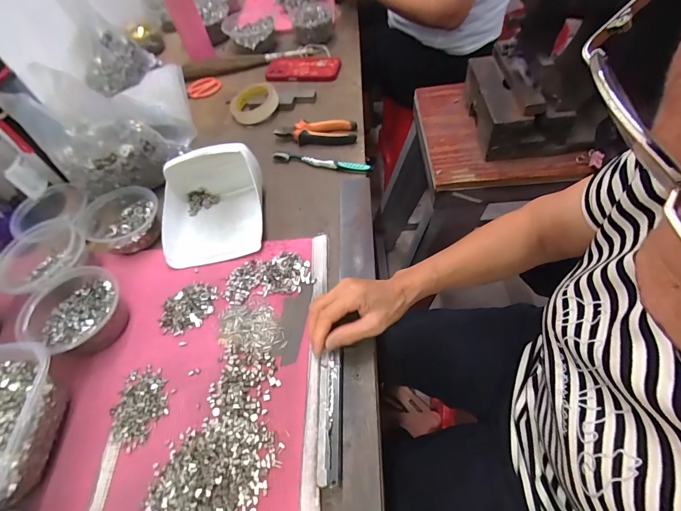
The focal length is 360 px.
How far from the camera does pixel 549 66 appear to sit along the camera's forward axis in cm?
53.7

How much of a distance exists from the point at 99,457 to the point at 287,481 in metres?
0.21

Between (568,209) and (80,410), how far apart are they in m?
0.62

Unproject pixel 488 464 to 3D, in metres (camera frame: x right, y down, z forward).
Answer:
(0.214, 0.303, 0.515)

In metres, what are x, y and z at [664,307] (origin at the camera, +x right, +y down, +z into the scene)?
(0.092, 0.015, 0.101)

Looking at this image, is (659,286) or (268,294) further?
(268,294)

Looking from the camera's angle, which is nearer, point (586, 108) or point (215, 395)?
point (215, 395)

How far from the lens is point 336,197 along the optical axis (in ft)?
1.88

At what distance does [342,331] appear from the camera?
394 mm

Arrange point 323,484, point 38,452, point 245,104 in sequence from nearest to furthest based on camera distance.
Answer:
point 323,484
point 38,452
point 245,104

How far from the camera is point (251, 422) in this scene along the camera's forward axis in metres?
0.39

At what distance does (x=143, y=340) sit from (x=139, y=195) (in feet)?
0.80

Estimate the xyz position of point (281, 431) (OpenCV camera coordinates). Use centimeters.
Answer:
(-6.3, 18.9, 38.2)

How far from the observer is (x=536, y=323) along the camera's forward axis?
0.56 m

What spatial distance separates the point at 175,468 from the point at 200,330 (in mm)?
157

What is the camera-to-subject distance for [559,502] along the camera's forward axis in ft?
1.20

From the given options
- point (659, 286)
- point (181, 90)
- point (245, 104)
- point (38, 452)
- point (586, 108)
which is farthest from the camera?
point (245, 104)

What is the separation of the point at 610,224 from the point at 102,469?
1.843ft

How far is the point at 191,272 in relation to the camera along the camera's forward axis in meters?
0.52

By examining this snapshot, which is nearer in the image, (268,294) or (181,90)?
(268,294)

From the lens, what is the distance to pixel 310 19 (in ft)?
2.80

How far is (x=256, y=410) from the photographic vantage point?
394 millimetres

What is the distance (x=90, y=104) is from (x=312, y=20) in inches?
21.49
